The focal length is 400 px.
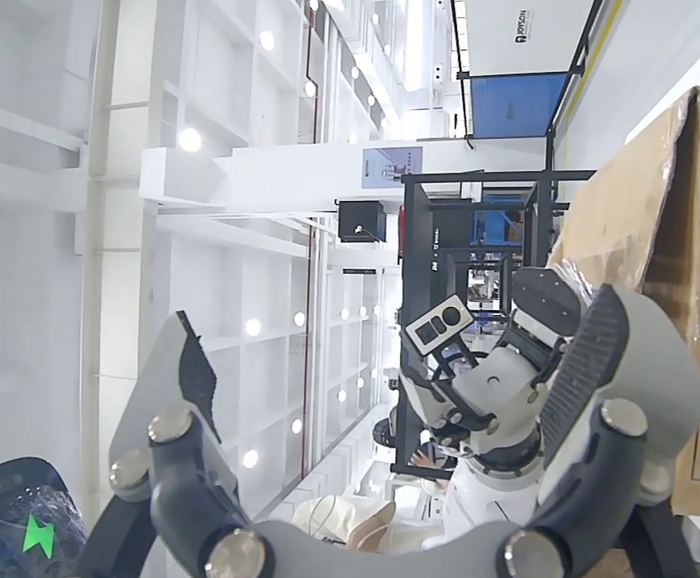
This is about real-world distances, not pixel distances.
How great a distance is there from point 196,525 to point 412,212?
3.232 ft

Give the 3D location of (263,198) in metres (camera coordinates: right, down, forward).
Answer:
(-0.938, -0.909, 4.409)

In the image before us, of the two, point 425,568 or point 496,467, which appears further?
point 496,467

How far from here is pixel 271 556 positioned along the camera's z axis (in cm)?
6.2

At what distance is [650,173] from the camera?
232 millimetres

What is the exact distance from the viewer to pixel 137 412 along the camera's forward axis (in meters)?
0.093

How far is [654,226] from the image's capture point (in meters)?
0.210

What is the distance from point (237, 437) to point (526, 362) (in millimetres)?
5169

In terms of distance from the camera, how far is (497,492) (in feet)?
1.119

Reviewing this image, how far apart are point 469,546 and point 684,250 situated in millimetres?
228

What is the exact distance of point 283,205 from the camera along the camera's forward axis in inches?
170.56

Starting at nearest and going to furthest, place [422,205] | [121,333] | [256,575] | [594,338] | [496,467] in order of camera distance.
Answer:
[256,575], [594,338], [496,467], [422,205], [121,333]

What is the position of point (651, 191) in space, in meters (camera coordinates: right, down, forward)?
(0.190, -0.059, 0.226)

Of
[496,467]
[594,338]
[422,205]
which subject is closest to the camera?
[594,338]

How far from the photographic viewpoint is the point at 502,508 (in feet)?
1.119

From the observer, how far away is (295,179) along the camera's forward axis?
14.005 ft

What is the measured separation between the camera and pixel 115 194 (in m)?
3.773

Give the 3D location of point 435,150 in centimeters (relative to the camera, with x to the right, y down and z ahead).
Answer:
(79.3, -127.2, 369.6)

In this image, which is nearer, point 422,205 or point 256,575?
point 256,575

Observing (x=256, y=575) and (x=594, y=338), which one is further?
(x=594, y=338)

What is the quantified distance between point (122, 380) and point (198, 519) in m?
4.365

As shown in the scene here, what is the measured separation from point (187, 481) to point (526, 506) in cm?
35.2

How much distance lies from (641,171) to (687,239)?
7.5 centimetres
